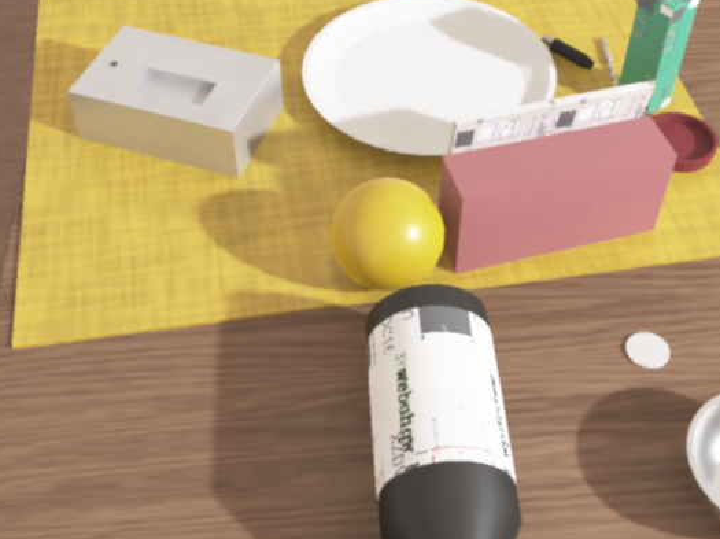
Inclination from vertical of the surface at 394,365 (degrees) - 49 deg
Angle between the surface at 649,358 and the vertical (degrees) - 89 deg
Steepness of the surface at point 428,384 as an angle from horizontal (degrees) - 11 deg
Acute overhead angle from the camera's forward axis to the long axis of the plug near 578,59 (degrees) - 43 deg
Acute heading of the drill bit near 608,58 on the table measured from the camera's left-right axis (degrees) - 88 deg
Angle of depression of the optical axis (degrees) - 49 deg
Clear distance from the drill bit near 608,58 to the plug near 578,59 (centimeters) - 1 centimetre
